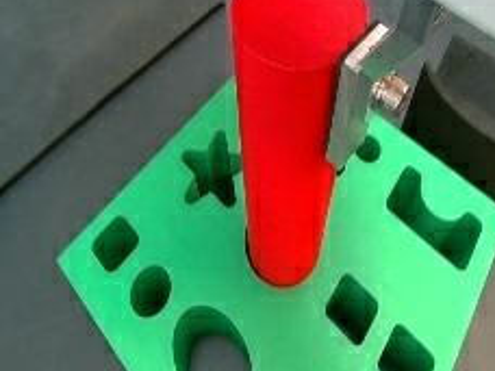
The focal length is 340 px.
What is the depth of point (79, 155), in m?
0.329
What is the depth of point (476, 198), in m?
0.251
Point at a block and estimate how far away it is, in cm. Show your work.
Position in the image: (367, 346)
Edge pixels: (99, 213), (460, 346)
Apparent size = √((460 − 99)² + (346 − 213)²) = 385 px
Physical size ≈ 24.9 cm
Depth = focal length × physical size ÷ apparent size = 340 × 24.9 ÷ 385 = 22.0 cm
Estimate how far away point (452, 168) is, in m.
0.305
